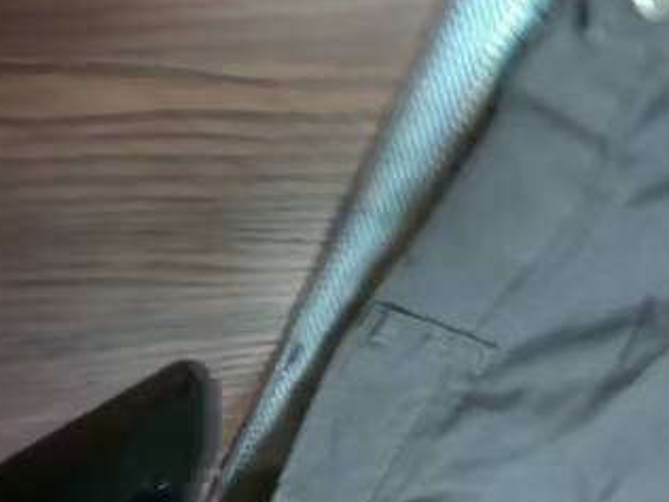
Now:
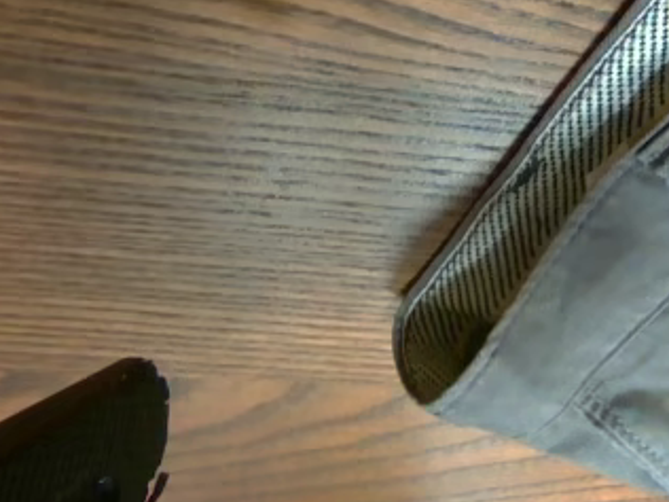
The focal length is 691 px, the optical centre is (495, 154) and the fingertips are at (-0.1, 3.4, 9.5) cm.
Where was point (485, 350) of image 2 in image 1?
[278, 493]
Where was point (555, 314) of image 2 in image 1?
[330, 454]
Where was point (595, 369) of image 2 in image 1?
[377, 490]
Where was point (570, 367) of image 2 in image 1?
[353, 493]
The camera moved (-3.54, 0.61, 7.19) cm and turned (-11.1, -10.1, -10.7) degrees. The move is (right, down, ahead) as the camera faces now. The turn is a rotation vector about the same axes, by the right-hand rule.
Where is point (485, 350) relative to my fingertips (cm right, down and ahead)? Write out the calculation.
Match in image 1: (278, 493)
Lens distortion: small
With the camera's turn undone = (278, 493) rotated by (11.1, 10.1, 10.7) degrees = (375, 300)
Shift in x = 375 - 485 = -110 px
Pixels from centre = 375 - 495 = -120 px
Depth = (focal length · move right - pixels from centre · move ahead) / shift = (691 · (-3.54) - (-120) · 7.19) / (-110) = (-2446.14 - (-862.8)) / (-110) = -1583.34 / (-110) = 14.4 cm
Right of the camera = (x - centre x) · depth / focal length = (485 - 495) · 14.4 / 691 = -0.2 cm
Down from the camera = (y - centre y) · depth / focal length = (350 - 154) · 14.4 / 691 = 4.1 cm
Offset = (right, down, depth) - fingertips = (-0.2, 4.1, 14.4) - (-0.1, 3.4, 9.5) = (-0.1, 0.7, 4.9) cm
Between the fingers? no
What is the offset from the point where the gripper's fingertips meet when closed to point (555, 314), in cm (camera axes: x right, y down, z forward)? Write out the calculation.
Match in image 1: (330, 454)
Lens distortion: small
With the camera's turn undone = (330, 454) rotated by (11.1, 10.1, 10.7) degrees = (424, 278)
Shift in x = 424 - 555 = -131 px
Pixels from centre = 424 - 495 = -71 px
Depth = (focal length · move right - pixels from centre · move ahead) / shift = (691 · (-3.54) - (-71) · 7.19) / (-131) = (-2446.14 - (-510.49)) / (-131) = -1935.65 / (-131) = 14.8 cm
Right of the camera = (x - centre x) · depth / focal length = (555 - 495) · 14.8 / 691 = 1.3 cm
Down from the camera = (y - centre y) · depth / focal length = (314 - 154) · 14.8 / 691 = 3.4 cm
Offset = (right, down, depth) - fingertips = (1.3, 3.4, 14.8) - (-0.1, 3.4, 9.5) = (1.4, 0.0, 5.3) cm
Between the fingers? no
